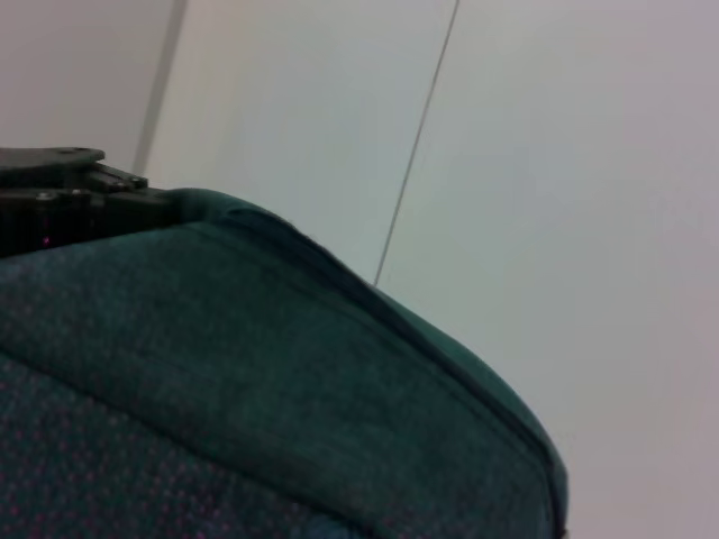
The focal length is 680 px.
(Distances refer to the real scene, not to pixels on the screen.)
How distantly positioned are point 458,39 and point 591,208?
0.622ft

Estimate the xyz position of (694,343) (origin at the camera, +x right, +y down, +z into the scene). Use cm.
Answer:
(17.0, 3.7, 35.6)

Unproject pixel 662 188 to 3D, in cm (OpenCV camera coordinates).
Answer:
(16.4, -4.7, 38.0)

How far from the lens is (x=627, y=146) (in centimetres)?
40.0

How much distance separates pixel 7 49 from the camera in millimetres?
1068

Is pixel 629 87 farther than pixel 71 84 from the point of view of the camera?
No

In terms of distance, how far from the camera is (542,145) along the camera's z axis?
44.9 cm

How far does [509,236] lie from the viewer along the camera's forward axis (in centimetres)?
46.2

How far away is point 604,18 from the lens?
422 millimetres

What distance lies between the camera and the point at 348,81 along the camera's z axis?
2.103ft

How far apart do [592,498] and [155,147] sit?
0.915 meters

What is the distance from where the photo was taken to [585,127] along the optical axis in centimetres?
42.4

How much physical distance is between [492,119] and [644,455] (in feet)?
0.807

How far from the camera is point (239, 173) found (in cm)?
82.2

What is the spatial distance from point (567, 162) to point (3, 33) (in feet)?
3.207

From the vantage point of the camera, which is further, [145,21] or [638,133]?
[145,21]

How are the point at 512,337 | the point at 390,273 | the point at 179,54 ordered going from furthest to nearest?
the point at 179,54, the point at 390,273, the point at 512,337

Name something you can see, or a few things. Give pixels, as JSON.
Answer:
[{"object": "bag", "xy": [225, 382]}]
